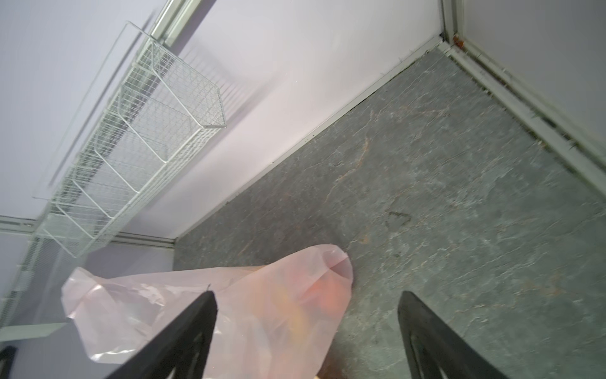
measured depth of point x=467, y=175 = 36.3 centimetres.
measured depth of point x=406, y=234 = 39.2 centimetres.
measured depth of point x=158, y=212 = 74.3 centimetres.
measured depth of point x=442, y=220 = 36.5 centimetres.
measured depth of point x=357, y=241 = 44.2 centimetres.
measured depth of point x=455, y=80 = 41.9 centimetres.
